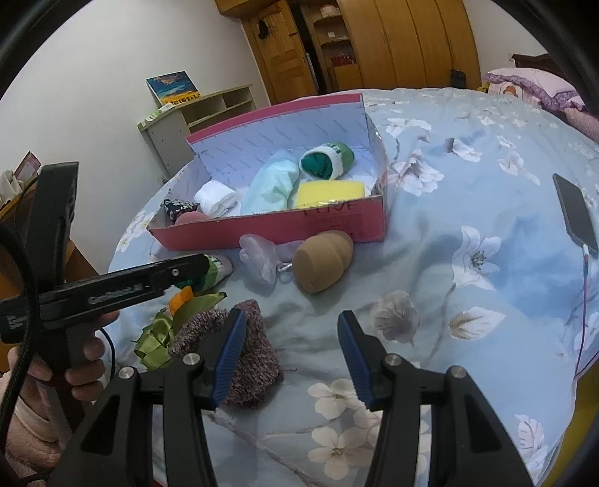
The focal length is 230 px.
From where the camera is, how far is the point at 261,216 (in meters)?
0.19

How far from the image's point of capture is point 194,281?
19.1cm

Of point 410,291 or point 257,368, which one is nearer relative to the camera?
point 257,368

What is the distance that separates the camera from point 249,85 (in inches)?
71.19

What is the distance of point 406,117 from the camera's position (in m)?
0.41

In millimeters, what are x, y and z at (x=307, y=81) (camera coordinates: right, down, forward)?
(251, -2388, 2483)

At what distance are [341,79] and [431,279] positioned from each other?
10.321 ft

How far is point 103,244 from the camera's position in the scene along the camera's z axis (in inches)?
42.43

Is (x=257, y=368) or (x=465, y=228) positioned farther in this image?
(x=465, y=228)

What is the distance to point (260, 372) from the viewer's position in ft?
0.41

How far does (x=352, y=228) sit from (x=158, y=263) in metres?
0.15

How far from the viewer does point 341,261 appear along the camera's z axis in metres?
0.17

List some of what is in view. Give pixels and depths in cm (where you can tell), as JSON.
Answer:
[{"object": "lilac mesh puff", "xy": [262, 259]}, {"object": "brown sponge", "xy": [322, 260], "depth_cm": 16.6}, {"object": "pink box", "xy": [262, 229], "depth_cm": 20.5}, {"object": "phone", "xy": [575, 214]}]

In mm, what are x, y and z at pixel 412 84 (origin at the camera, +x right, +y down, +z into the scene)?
(1466, -2040, 1871)

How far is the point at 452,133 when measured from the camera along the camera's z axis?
29.4cm

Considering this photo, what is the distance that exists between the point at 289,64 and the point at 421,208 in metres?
3.40

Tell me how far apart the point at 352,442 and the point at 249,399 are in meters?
0.07

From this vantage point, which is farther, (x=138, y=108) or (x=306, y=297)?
(x=138, y=108)
